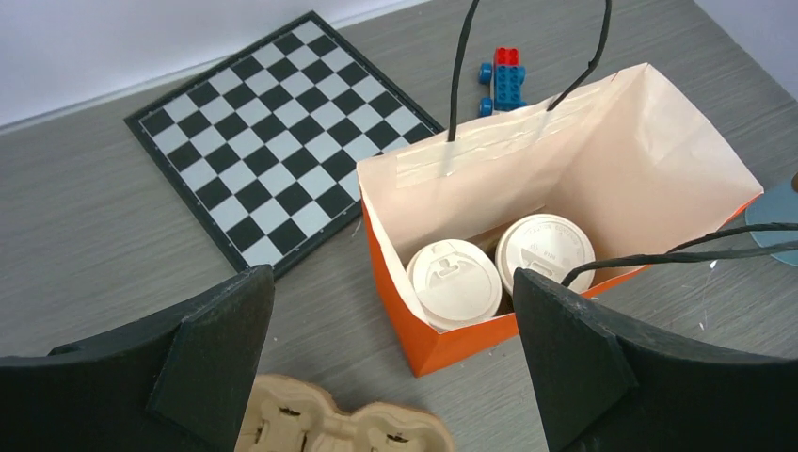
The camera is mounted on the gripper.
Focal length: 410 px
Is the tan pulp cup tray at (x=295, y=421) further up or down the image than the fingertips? down
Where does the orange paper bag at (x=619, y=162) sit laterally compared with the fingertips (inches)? 7.0 to the right
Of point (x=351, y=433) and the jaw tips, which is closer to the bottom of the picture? point (x=351, y=433)
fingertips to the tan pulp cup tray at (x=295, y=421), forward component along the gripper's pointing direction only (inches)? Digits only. 1.0
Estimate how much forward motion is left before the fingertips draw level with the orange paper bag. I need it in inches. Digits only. 6.5
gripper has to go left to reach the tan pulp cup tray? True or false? true
